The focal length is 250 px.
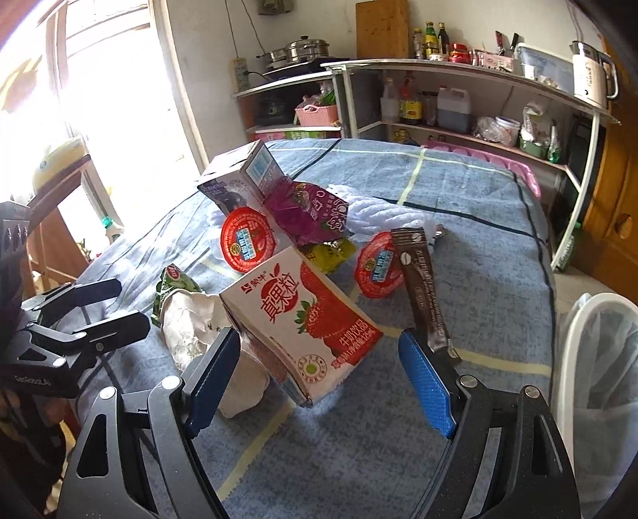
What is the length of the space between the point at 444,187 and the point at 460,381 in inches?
10.60

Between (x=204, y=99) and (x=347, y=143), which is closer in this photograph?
(x=347, y=143)

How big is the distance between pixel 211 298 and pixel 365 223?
0.131m

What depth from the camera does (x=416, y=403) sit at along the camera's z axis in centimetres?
11.1

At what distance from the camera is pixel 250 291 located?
119 mm

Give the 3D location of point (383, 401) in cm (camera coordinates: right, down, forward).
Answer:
(3.6, 7.2, 11.7)

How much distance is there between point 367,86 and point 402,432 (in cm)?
129.5

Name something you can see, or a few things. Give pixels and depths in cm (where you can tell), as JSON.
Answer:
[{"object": "white-lined bin", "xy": [598, 359]}, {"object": "purple wrapper", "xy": [315, 210], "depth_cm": 16.5}, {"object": "brown coffee stick", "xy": [423, 287], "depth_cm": 13.8}, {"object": "strawberry milk carton", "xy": [303, 323], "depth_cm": 11.6}]

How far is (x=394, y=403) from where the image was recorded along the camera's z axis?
0.375ft

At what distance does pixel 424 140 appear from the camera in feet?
3.539

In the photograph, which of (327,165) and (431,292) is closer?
(431,292)

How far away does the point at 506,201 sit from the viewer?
0.232 metres

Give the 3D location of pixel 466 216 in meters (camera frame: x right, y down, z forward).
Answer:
(0.155, -0.054, 0.218)

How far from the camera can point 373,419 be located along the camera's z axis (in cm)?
11.0

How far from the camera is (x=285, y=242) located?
17.1cm

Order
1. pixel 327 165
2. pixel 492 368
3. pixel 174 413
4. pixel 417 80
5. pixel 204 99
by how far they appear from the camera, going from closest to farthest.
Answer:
pixel 174 413, pixel 492 368, pixel 327 165, pixel 417 80, pixel 204 99

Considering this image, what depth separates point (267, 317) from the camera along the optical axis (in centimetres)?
11.4

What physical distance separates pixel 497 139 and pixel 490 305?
109.2 centimetres
